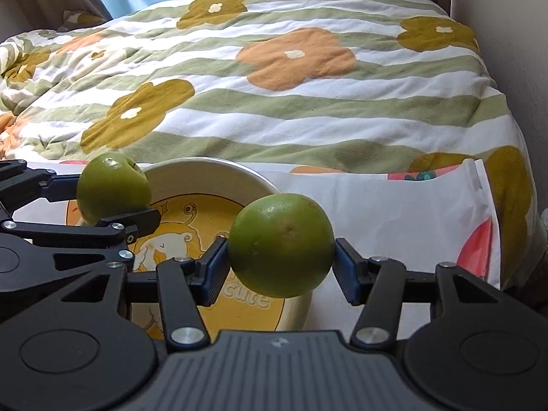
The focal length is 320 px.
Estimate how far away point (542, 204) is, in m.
0.583
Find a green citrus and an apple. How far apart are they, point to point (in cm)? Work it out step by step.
Green citrus: at (281, 246), depth ≈ 11.7 cm
Apple: at (113, 187), depth ≈ 17.9 cm
Gap in the image plane ≈ 10.7 cm
Depth gap = 17.9 - 11.7 = 6.2 cm
Distance = √(gap in the image plane² + depth gap²) = √(10.7² + 6.2²) = 12.4 cm
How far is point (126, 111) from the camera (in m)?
0.682
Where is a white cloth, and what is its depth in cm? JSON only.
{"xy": [392, 206], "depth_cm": 23.8}
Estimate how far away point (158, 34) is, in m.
0.960
